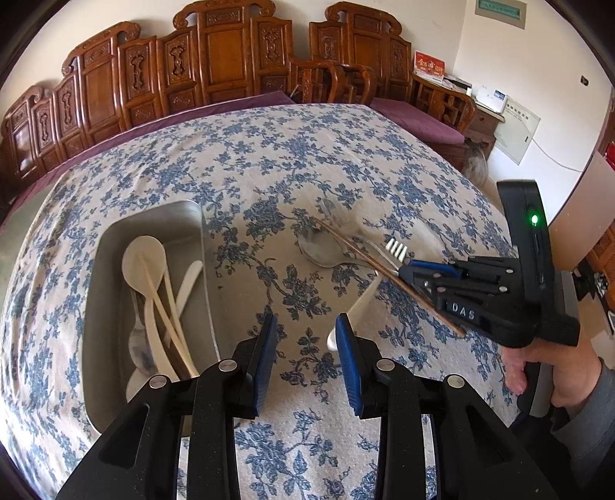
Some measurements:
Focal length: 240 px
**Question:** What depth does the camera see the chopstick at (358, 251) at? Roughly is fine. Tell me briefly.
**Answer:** 25cm from the camera.

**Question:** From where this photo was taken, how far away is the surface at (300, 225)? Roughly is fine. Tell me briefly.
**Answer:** 27cm from the camera.

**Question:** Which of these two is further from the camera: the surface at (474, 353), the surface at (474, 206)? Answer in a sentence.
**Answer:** The surface at (474, 206) is deeper.

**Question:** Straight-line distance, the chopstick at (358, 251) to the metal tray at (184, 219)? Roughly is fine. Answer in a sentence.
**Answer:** It's about 19cm.

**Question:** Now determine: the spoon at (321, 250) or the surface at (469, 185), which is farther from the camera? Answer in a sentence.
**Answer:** The surface at (469, 185) sits farther back.

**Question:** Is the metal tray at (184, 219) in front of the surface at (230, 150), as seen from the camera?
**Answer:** Yes.

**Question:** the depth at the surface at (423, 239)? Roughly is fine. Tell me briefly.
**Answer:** Looks like 28cm.

